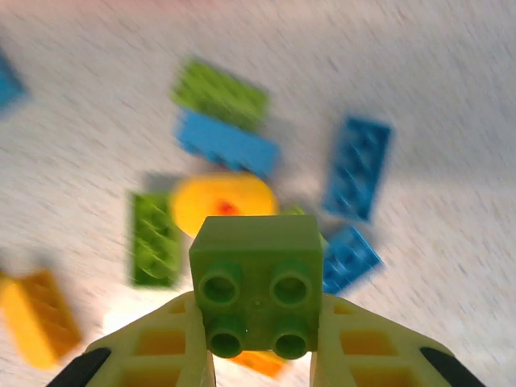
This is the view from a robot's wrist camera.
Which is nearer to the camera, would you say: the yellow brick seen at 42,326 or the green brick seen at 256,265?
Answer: green brick
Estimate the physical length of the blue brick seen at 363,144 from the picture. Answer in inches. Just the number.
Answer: 2.4
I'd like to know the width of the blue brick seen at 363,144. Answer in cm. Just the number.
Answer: 3.0
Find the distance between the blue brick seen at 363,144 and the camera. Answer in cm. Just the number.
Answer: 19.9
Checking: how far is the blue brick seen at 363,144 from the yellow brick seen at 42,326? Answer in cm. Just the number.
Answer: 23.7
